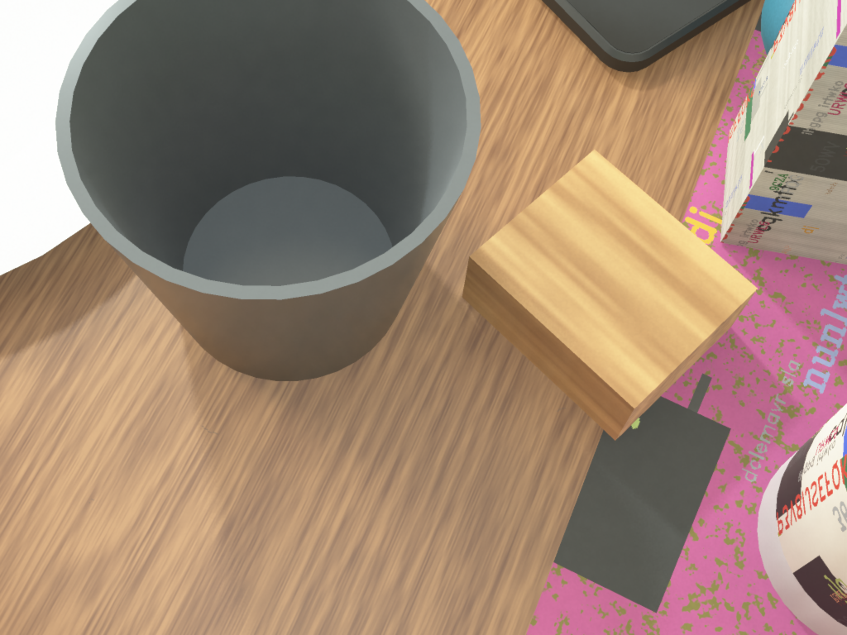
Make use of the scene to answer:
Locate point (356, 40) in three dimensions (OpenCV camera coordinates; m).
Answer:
(-0.016, -0.067, 0.285)

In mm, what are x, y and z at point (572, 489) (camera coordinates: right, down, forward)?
(38, 44, 301)

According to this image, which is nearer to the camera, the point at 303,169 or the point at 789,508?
the point at 789,508

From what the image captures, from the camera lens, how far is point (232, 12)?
281mm

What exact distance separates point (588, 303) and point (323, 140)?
0.275 feet

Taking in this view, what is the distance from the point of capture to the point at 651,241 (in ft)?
1.000

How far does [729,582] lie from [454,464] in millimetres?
74

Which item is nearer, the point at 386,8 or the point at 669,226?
the point at 386,8

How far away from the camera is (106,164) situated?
26.7 cm

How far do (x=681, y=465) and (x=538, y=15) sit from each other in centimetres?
14.7

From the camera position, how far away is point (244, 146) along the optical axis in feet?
1.040

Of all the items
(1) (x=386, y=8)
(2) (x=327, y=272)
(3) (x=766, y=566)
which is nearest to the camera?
(1) (x=386, y=8)

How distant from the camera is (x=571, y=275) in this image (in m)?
0.300

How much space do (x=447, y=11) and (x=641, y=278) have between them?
0.115 metres

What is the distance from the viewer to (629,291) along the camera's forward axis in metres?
0.298

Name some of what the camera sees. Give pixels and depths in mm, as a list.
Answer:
- block (605, 292): 298 mm

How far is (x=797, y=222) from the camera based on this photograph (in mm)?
316

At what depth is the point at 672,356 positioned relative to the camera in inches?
11.47
